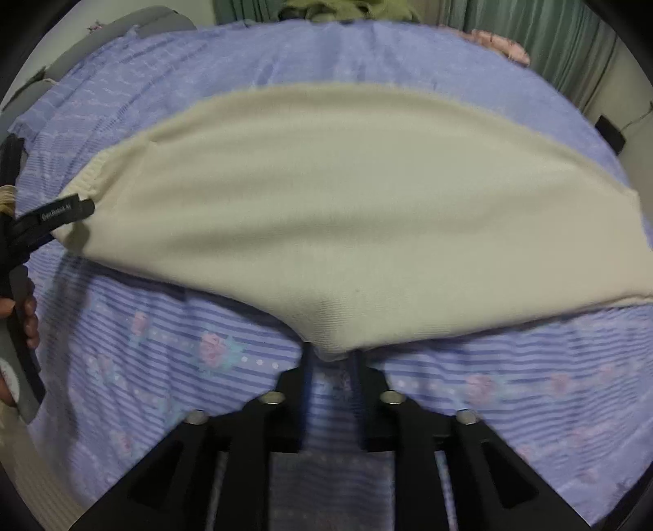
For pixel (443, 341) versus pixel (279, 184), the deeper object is pixel (279, 184).
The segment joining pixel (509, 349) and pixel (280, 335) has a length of 14.6 cm.
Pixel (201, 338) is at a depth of 14.4 cm.
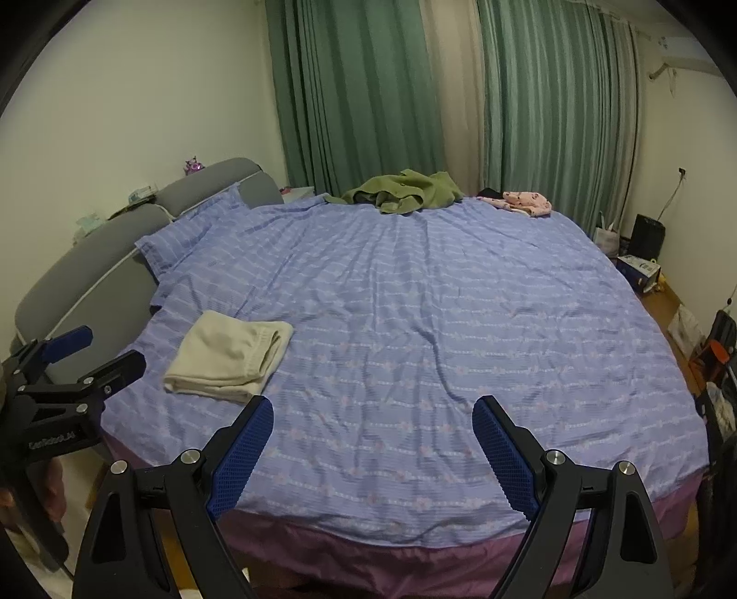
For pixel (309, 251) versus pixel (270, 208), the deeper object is pixel (270, 208).
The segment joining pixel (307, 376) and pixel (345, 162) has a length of 220.9 cm.
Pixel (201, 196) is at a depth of 117.1 cm.
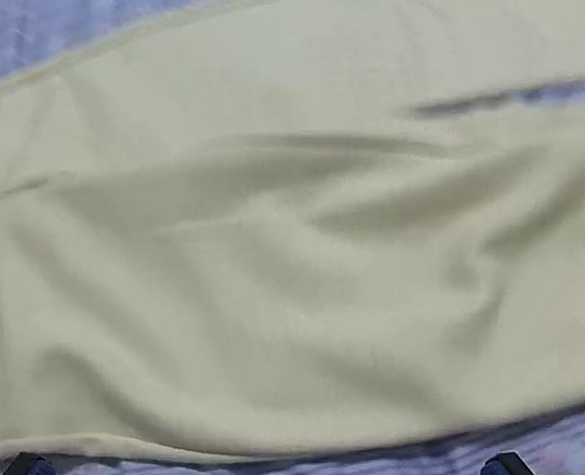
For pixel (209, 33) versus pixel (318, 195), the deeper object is pixel (209, 33).
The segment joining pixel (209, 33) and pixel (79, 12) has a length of 21.0 cm.
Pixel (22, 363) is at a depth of 28.7 cm.
